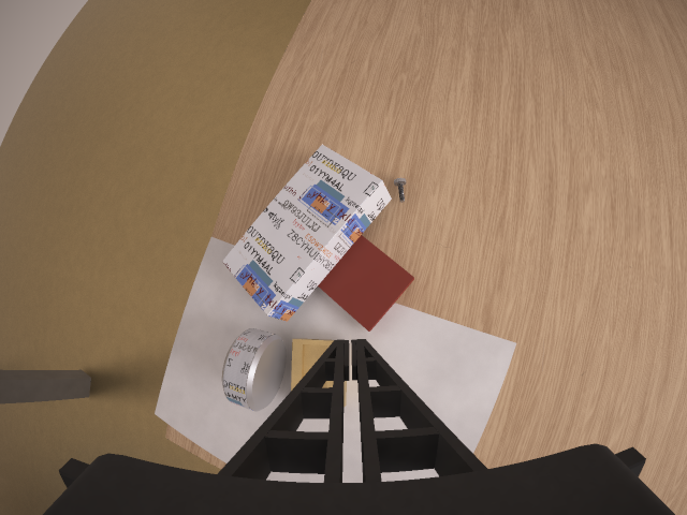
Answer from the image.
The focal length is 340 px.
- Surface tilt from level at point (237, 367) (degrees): 9
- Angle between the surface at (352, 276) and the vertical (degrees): 90
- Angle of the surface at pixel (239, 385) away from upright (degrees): 75
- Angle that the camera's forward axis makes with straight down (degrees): 18
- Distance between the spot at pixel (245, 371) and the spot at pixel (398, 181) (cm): 26
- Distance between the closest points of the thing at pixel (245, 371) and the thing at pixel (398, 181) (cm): 20
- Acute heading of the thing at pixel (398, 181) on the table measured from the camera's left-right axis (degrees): 87
